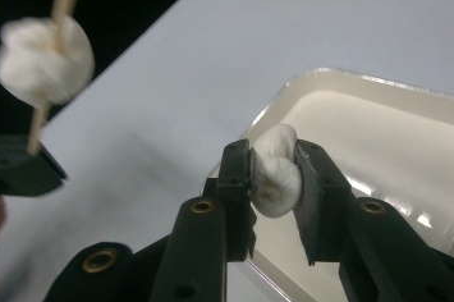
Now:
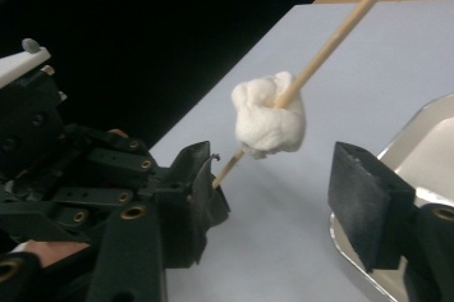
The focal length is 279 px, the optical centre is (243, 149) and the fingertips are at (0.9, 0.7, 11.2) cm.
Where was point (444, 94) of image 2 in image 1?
[303, 70]
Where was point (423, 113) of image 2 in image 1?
[287, 88]
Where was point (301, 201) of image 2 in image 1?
[180, 175]
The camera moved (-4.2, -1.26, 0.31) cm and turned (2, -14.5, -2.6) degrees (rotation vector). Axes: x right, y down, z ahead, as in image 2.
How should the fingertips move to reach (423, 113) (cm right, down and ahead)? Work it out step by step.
In image 1: (287, 88)
Lens distortion: small
Corrected for the turn = (287, 88) rotated by (-2, 14.5, 2.6) degrees = (366, 98)
Parallax in x = 366 − 423 = -57 px
Pixels from centre = 366 − 243 = 123 px
Depth = (focal length × move right − pixels from centre × move ahead) ÷ parallax = (279 × (-4.2) − 123 × 0.31) ÷ (-57) = (-1171.8 − 38.13) ÷ (-57) = -1209.93 ÷ (-57) = 21.2 cm
Right of the camera = (x − centre x) × depth ÷ focal length = (423 − 243) × 21.2 ÷ 279 = 13.7 cm
Down from the camera = (y − centre y) × depth ÷ focal length = (113 − 149) × 21.2 ÷ 279 = -2.7 cm
Offset = (right, down, depth) − fingertips = (13.7, -2.7, 21.2) − (0.9, 0.7, 11.2) = (12.8, -3.4, 10.0) cm
Between the fingers? no
